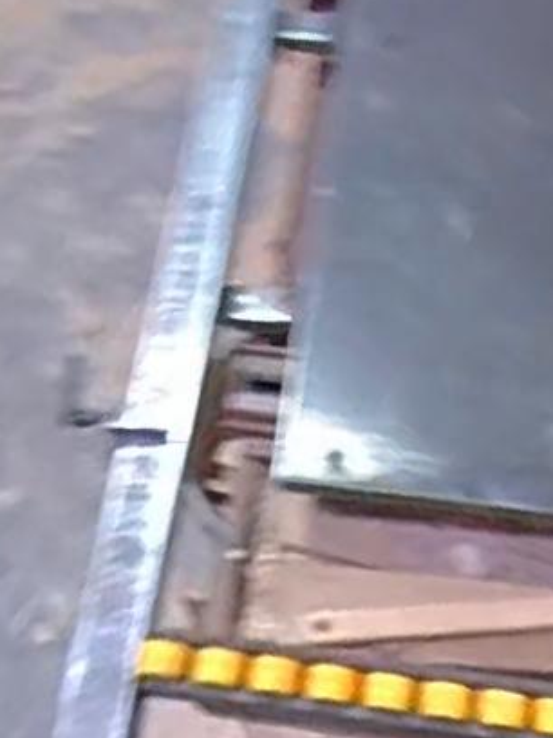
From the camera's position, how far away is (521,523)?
80.4 cm

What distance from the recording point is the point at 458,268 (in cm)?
82.7

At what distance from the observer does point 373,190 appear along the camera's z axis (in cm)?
86.8

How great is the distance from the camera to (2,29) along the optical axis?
1812mm

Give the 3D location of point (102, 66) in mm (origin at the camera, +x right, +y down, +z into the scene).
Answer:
(-262, -457, 1781)

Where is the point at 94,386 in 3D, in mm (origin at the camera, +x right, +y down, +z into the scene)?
(-235, 22, 1542)

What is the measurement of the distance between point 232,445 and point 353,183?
21.4 centimetres

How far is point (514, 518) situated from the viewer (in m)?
0.799

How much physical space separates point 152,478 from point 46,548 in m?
0.722

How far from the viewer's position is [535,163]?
0.878 meters

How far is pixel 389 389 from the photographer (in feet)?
2.566

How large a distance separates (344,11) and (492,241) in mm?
294

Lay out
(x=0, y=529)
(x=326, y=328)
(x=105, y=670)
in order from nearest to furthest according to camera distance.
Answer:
(x=105, y=670), (x=326, y=328), (x=0, y=529)

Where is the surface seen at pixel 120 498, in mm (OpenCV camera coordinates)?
(-102, 85, 780)

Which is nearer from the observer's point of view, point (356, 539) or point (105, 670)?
point (105, 670)

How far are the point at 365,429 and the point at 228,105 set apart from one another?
0.301 m

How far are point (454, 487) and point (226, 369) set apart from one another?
0.188 m

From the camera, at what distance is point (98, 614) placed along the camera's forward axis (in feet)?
2.449

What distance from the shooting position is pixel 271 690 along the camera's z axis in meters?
0.718

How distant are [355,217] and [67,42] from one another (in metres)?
1.087

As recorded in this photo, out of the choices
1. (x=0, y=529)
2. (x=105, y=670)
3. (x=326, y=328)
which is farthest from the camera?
(x=0, y=529)

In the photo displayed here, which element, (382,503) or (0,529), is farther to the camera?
(0,529)
